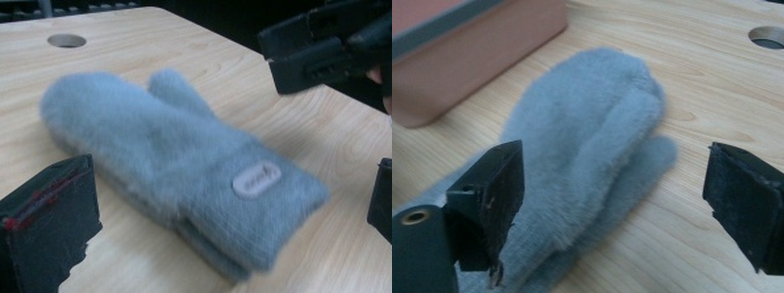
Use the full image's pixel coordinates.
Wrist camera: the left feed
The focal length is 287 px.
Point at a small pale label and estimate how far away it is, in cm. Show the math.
Location: (257, 179)
Edges: (248, 168), (264, 189)
Size in pixels = √((264 - 248)² + (189 - 168)²) = 26 px
Real size ≈ 1.7 cm
Distance = focal length · real size / size in pixels = 287 · 1.7 / 26 = 18.8 cm
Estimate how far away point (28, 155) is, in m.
0.23
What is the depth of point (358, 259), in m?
0.22
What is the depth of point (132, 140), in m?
0.19
